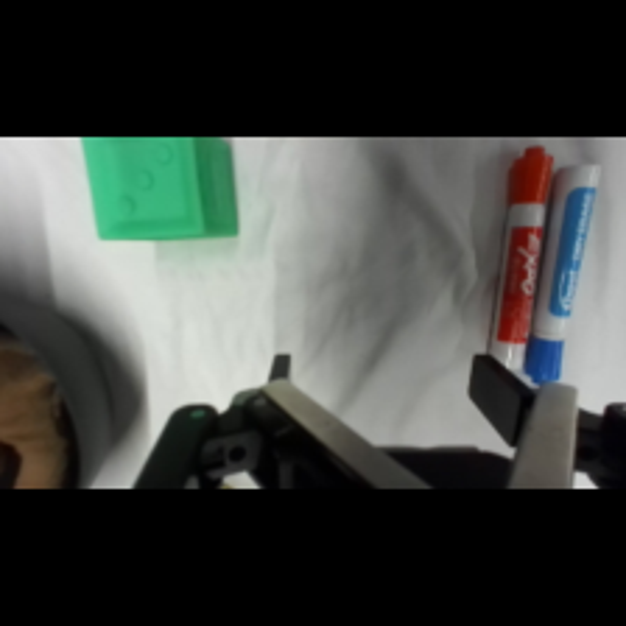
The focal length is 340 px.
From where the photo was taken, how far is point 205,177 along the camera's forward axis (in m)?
0.17

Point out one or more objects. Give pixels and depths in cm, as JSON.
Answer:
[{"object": "red pen", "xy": [521, 247], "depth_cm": 18.9}, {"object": "blue pen", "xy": [563, 269], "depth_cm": 18.9}]

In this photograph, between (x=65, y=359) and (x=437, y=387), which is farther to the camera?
(x=437, y=387)

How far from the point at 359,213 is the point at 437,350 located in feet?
0.33

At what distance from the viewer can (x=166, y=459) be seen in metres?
0.08

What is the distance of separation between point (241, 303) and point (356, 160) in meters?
0.11

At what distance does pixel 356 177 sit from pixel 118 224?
13.2 centimetres

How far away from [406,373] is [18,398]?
0.734 ft

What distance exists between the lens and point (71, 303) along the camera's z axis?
235 mm

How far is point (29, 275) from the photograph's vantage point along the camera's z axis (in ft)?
0.77

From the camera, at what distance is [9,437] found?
19.0 centimetres

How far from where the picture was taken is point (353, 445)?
7.9 cm

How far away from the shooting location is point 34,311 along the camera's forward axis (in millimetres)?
204

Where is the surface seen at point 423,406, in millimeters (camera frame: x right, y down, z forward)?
(73, 60, 227)

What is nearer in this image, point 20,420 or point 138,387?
point 20,420

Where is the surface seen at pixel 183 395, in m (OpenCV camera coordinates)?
(-0.093, 0.056, 0.240)

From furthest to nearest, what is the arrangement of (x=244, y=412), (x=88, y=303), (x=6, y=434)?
1. (x=88, y=303)
2. (x=6, y=434)
3. (x=244, y=412)

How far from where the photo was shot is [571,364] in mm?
213
